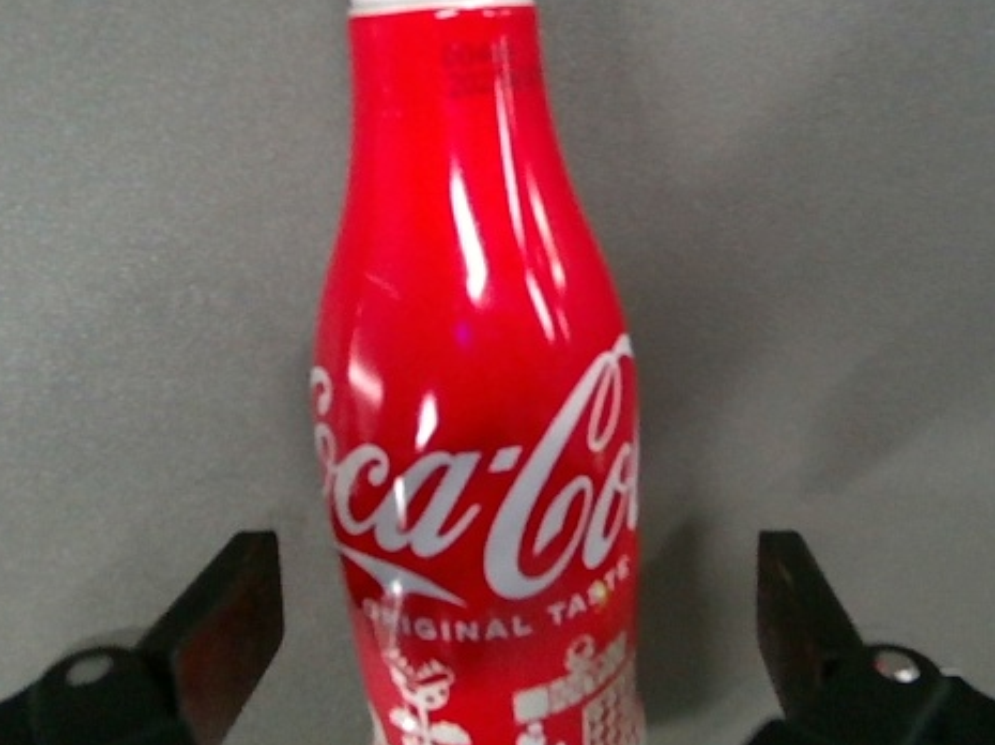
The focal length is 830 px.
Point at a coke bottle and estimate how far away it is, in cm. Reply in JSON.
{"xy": [480, 392], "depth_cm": 10.6}
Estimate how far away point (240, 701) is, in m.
0.12
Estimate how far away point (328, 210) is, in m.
0.15
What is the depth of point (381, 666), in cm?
12.2
